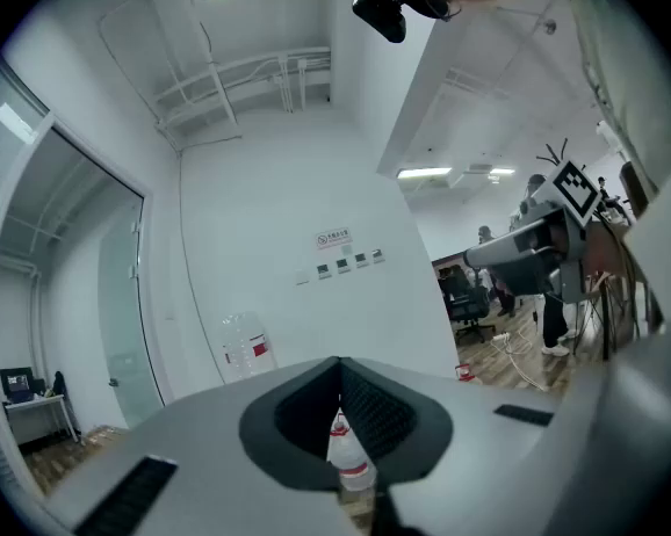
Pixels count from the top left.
Input: Looking at this photo, is the point at column 301, row 296 or the point at column 383, row 188 farther from where the picture was taken? Answer in a sentence.
Output: Of the point at column 301, row 296 and the point at column 383, row 188, the camera is farther from the point at column 383, row 188.
Input: Looking at this photo, is the point at column 402, row 233 or the point at column 359, row 341 farther from where the picture was taken? Answer in a sentence.
Output: Of the point at column 402, row 233 and the point at column 359, row 341, the camera is farther from the point at column 402, row 233.
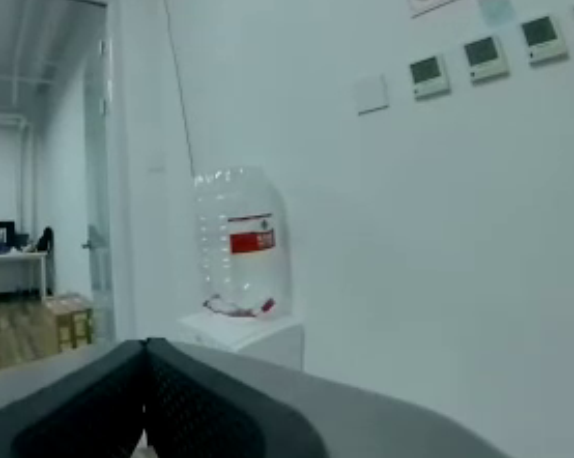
Input: Looking at this photo, is the point at column 268, row 135 or the point at column 54, row 233 farther from where the picture was taken? Answer in a sentence.
Output: Of the point at column 268, row 135 and the point at column 54, row 233, the camera is farther from the point at column 54, row 233.
Input: Looking at this photo, is the point at column 369, row 287 or the point at column 108, row 123 farther from where the picture was taken? Answer in a sentence.
Output: Of the point at column 369, row 287 and the point at column 108, row 123, the camera is farther from the point at column 108, row 123.
